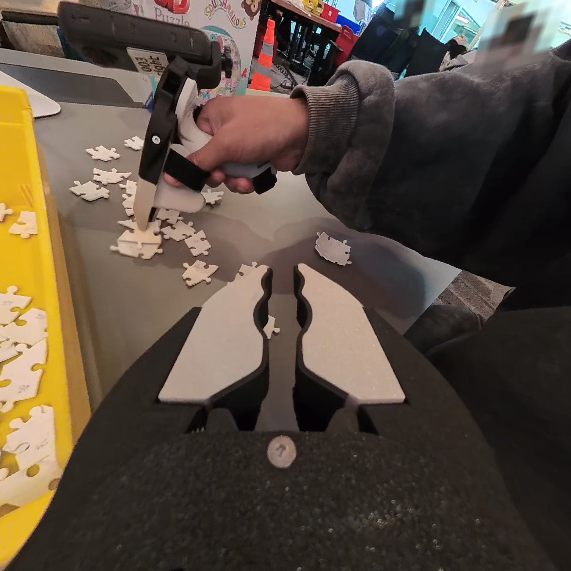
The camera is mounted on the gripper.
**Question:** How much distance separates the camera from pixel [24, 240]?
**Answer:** ~22.1 centimeters

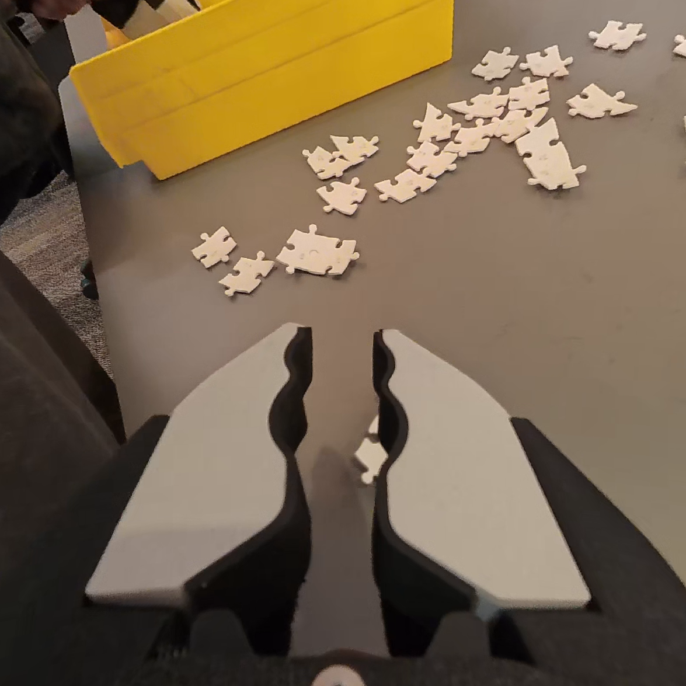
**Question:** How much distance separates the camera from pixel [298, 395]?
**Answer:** ~10.6 centimeters

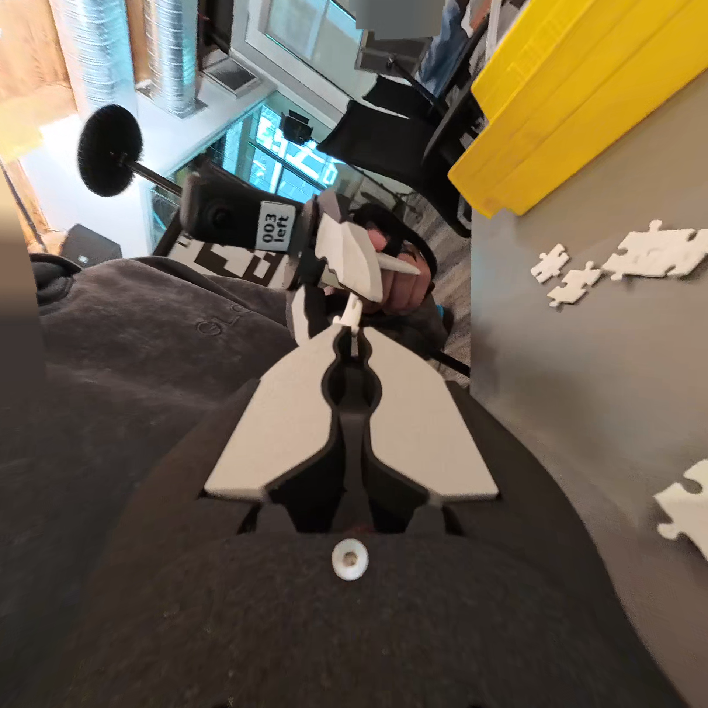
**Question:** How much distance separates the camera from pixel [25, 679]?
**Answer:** ~14.5 centimeters

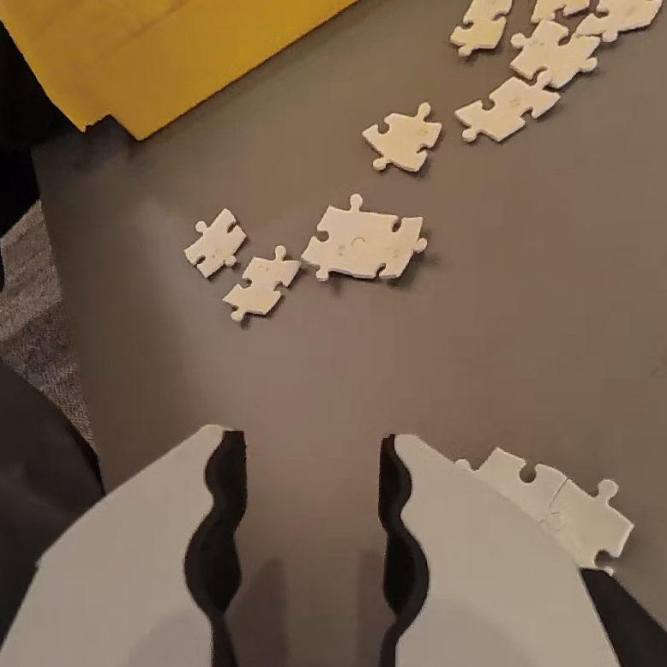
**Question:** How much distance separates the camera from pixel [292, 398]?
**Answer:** ~29.0 centimeters

